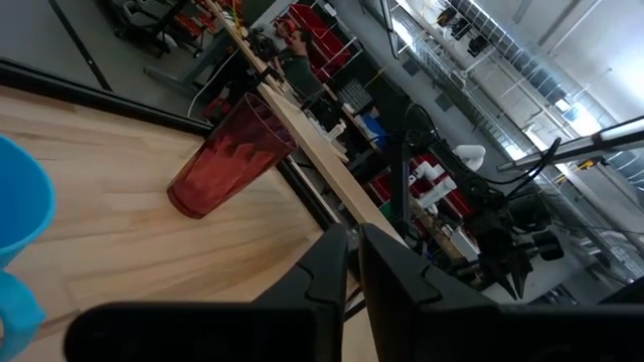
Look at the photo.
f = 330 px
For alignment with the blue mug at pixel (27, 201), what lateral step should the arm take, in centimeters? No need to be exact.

Left by 17 cm

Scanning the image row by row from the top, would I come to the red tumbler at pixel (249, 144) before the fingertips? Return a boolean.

True

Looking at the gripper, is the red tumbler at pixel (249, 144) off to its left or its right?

Left

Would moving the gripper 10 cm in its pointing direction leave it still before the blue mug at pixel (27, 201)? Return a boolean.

False

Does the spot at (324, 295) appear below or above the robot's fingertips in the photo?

Below

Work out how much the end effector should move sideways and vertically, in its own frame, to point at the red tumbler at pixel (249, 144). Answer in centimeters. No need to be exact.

Left by 10 cm, down by 3 cm

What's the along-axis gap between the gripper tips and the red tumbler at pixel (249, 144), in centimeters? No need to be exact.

27 cm

